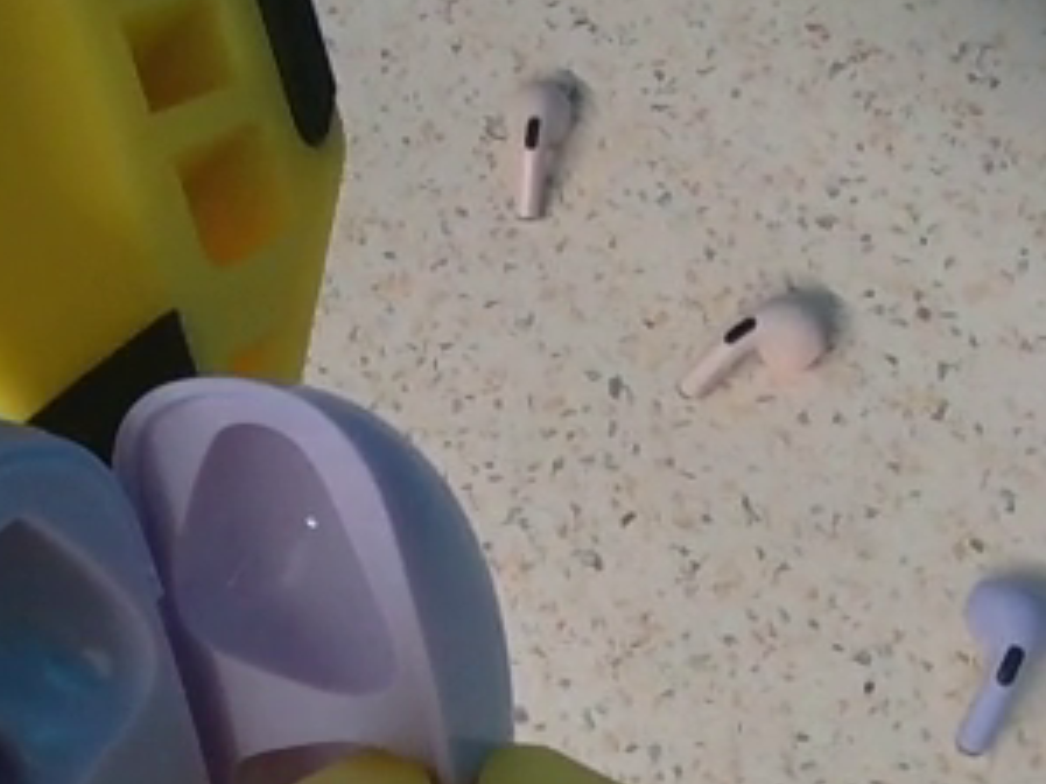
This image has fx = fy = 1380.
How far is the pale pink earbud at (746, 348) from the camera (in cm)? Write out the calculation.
Actual size ≈ 2.7 cm
Edges: (697, 365), (824, 323)
Size in pixels = √((824 - 697)² + (365 - 323)²) = 134 px
Depth = focal length × actual size / size in pixels = 1380 × 2.7 / 134 = 27.8 cm
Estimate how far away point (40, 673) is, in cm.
8.4
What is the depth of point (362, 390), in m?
0.33
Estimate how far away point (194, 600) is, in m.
0.09
